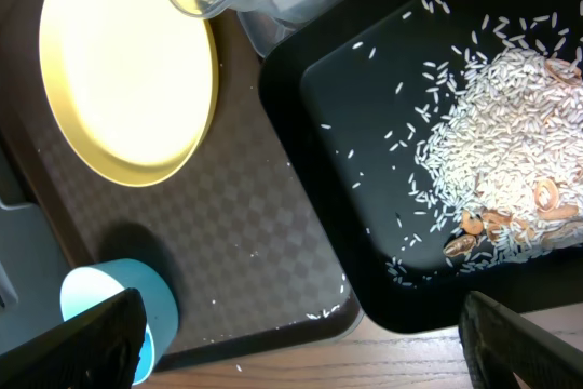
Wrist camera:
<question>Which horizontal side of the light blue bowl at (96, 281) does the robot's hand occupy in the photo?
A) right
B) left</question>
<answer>A</answer>
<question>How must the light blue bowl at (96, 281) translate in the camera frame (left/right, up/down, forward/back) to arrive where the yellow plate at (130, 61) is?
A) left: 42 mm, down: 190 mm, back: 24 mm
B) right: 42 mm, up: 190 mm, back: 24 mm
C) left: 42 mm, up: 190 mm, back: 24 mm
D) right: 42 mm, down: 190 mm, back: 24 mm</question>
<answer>B</answer>
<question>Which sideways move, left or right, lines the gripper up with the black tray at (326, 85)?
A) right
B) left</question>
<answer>A</answer>
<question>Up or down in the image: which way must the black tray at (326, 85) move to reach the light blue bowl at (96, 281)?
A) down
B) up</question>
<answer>A</answer>
